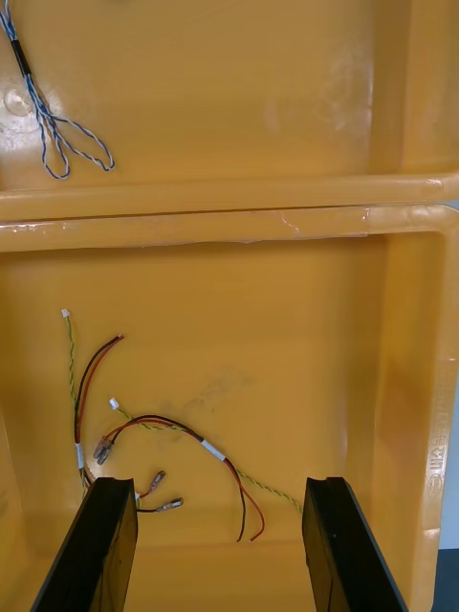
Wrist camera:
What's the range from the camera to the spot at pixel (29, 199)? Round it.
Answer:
20 centimetres or so.
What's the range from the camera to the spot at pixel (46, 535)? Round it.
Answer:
33 centimetres or so.
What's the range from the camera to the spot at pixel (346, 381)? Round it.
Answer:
30 centimetres or so.
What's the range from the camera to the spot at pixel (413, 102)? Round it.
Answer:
24 centimetres or so.
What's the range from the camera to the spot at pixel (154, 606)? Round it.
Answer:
29 centimetres or so.
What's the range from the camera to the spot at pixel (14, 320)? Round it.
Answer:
28 centimetres or so.
